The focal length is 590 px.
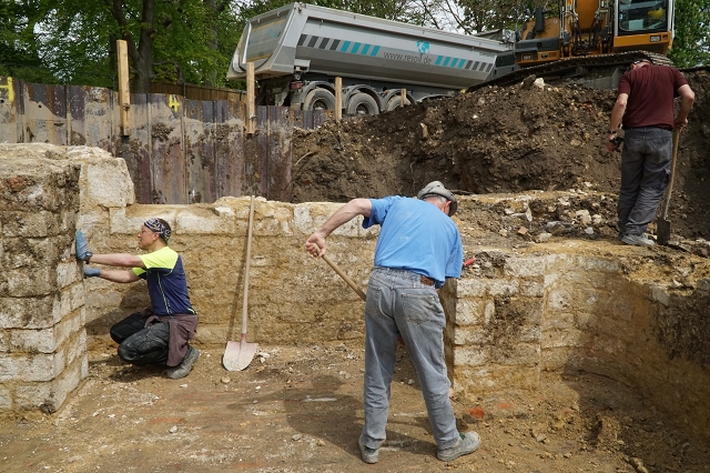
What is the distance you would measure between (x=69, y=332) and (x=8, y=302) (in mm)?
538

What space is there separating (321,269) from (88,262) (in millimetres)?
2077

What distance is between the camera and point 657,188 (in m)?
5.64

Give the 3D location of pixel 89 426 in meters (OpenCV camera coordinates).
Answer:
(-1.84, 1.32, 4.09)

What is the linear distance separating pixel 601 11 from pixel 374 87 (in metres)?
5.99

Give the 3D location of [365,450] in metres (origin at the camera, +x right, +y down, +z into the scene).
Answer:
(0.07, 1.35, 3.72)

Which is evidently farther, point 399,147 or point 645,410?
point 399,147

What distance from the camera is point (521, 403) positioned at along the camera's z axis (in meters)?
4.61

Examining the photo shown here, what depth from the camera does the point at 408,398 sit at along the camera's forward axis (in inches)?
183

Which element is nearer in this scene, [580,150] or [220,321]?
[220,321]

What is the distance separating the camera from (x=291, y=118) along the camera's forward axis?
35.9ft

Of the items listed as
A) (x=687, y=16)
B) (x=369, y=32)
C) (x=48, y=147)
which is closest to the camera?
(x=48, y=147)

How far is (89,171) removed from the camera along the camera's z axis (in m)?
5.25

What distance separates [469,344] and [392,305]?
49.1 inches

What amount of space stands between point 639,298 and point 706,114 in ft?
21.1

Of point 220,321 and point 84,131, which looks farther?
point 84,131

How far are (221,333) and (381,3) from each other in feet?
73.4

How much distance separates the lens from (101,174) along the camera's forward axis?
528 cm

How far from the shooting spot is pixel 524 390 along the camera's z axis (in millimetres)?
4719

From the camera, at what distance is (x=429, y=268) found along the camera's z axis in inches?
144

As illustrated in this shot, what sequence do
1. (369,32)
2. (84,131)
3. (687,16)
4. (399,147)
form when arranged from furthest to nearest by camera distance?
(687,16)
(369,32)
(399,147)
(84,131)

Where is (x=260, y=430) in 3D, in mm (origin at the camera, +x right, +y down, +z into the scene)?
(-658, 1342, 4090)

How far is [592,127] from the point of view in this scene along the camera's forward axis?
955 centimetres
